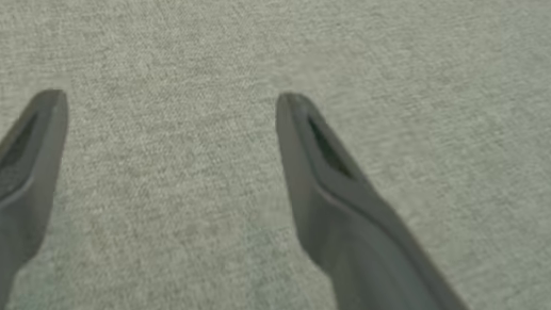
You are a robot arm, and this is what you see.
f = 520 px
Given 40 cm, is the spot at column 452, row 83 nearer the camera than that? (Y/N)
Y
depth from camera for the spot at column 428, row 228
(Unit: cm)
15.5 cm
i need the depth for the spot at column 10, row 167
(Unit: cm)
7.9 cm
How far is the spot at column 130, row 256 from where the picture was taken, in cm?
11.8 cm
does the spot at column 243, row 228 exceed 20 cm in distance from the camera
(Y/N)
N
